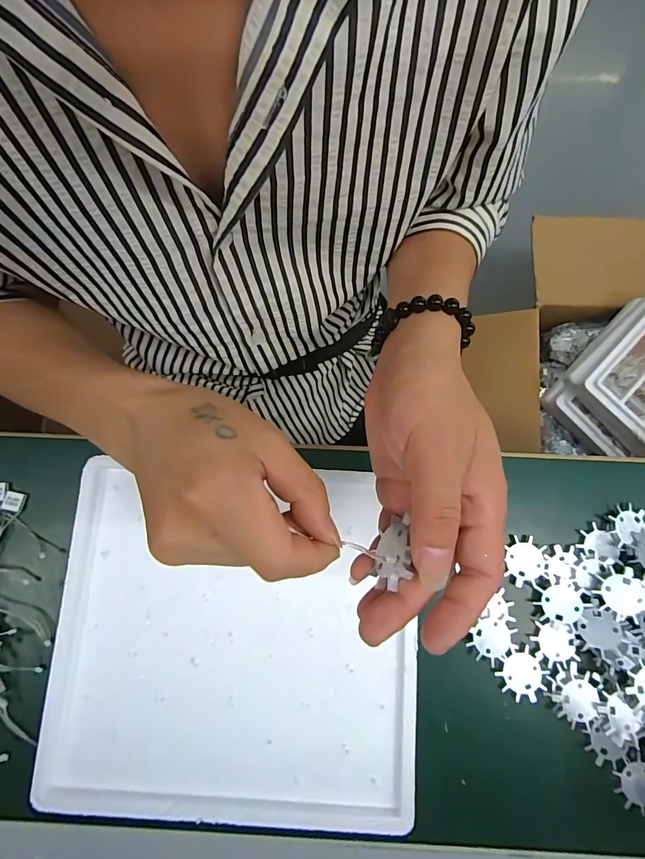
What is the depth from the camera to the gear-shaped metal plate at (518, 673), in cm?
32.0
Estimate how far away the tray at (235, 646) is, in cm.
31.3
